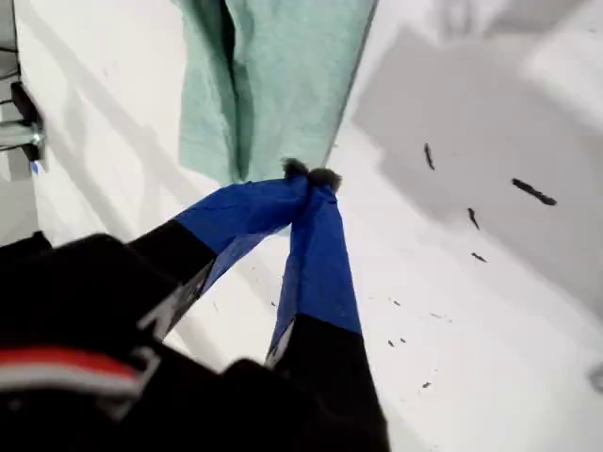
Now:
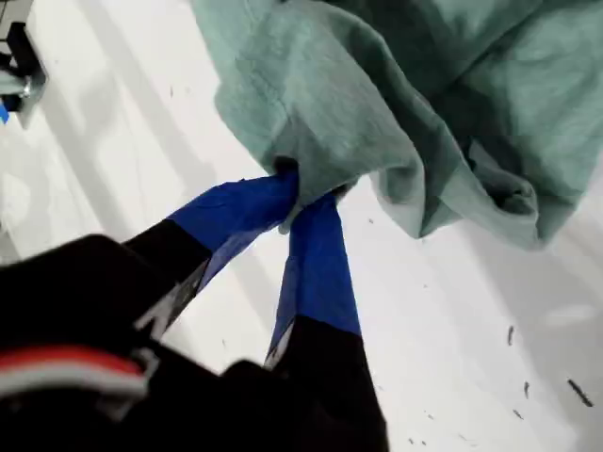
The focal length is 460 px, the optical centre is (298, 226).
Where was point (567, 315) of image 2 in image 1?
[473, 95]
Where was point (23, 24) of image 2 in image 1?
[19, 82]
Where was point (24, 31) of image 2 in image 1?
[22, 87]
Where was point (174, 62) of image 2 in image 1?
[97, 42]
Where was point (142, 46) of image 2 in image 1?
[77, 44]
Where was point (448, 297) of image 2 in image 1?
[356, 150]
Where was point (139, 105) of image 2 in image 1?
[95, 104]
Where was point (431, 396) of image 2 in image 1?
[390, 290]
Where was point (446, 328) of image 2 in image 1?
[369, 192]
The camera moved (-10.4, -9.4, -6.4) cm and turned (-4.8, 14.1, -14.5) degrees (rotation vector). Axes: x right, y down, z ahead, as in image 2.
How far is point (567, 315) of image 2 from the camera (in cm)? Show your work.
Match in image 1: (473, 95)
Lens distortion: small
Without the rotation = (473, 95) rotated by (4.8, -14.1, 14.5) degrees = (386, 95)
Disparity in y = 95 − 315 = -220 px
Pixels from centre = 95 − 226 = -131 px
Depth = (focal length × move down − pixels from centre × move ahead) / disparity = (460 × (-9.4) − (-131) × (-6.4)) / (-220) = (-4324 − 838.4) / (-220) = -5162.4 / (-220) = 23.5 cm
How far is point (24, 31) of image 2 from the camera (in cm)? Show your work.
Match in image 1: (22, 87)
Lens distortion: small
Without the rotation = (22, 87) rotated by (4.8, -14.1, 14.5) degrees = (-113, -88)
Disparity in x = -113 − 24 = -137 px
Pixels from centre = -113 − 298 = -411 px
Depth = (focal length × move right − pixels from centre × move ahead) / disparity = (460 × (-10.4) − (-411) × (-6.4)) / (-137) = (-4784 − 2630.4) / (-137) = -7414.4 / (-137) = 54.1 cm
